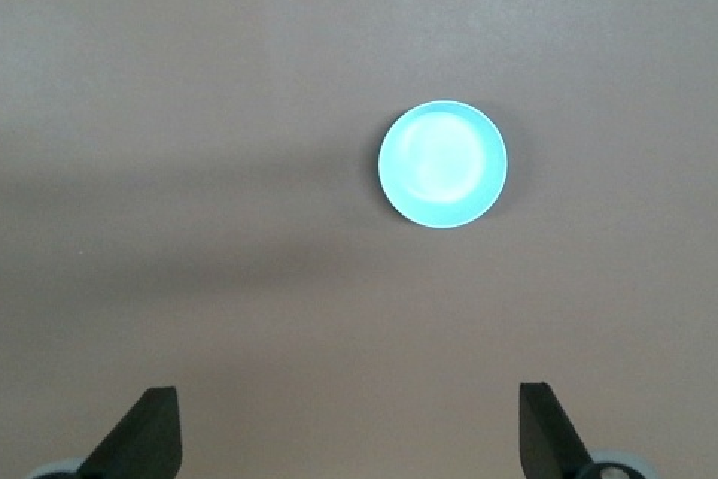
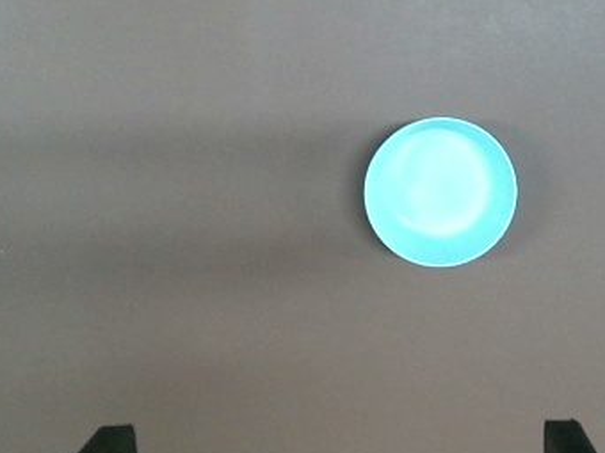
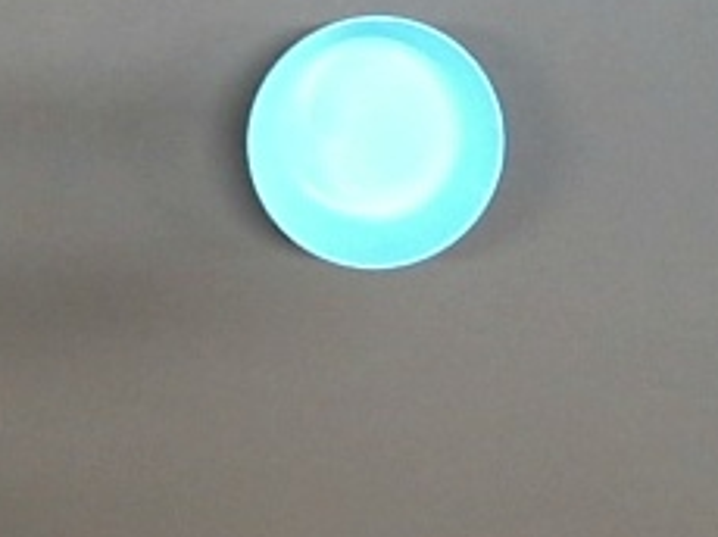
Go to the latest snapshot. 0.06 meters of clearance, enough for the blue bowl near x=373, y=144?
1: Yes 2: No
2: No
